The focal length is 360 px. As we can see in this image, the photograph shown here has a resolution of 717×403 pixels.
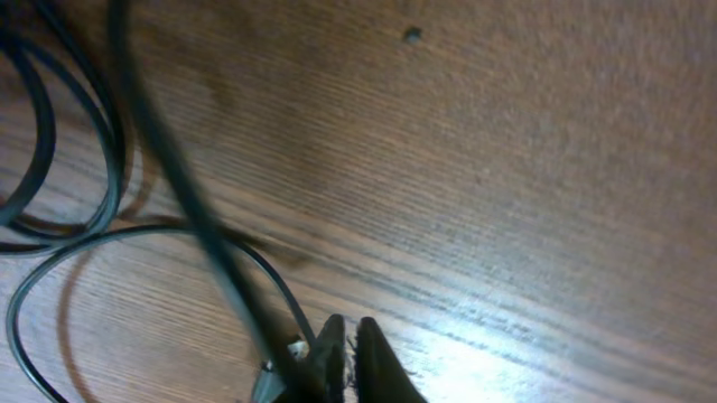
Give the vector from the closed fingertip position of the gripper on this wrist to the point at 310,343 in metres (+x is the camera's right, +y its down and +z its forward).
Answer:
(-0.018, 0.022, 0.051)

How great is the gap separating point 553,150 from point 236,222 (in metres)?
0.11

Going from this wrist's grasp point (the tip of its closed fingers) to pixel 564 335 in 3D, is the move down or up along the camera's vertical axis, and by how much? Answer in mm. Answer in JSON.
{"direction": "down", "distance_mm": 18}

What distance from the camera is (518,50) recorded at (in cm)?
11.4

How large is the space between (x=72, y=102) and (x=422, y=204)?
0.13m

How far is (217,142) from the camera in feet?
0.41

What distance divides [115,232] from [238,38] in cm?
8.7

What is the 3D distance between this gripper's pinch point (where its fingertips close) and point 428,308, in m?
0.06

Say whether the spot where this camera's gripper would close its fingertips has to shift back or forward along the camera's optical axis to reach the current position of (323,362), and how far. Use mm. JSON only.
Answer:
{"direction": "back", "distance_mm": 28}

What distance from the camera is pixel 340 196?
130mm

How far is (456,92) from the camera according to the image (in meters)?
0.12

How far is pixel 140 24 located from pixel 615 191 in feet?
0.55

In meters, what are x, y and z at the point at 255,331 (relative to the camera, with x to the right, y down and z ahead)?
(-0.041, 0.054, 0.148)

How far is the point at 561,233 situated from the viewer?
13.0 centimetres

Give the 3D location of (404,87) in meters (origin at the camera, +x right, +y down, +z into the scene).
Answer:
(0.016, -0.037, 0.118)

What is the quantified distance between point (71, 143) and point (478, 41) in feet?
0.47

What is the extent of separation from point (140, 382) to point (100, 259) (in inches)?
2.36

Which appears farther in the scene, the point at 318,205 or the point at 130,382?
the point at 130,382

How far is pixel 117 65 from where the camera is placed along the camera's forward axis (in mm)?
120

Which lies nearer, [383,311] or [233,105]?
[233,105]

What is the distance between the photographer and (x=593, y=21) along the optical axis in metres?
0.11

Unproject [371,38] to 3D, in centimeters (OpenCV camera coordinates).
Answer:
(0.5, -5.1, 11.5)

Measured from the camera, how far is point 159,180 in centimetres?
13.1

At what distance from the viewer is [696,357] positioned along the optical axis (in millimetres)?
142
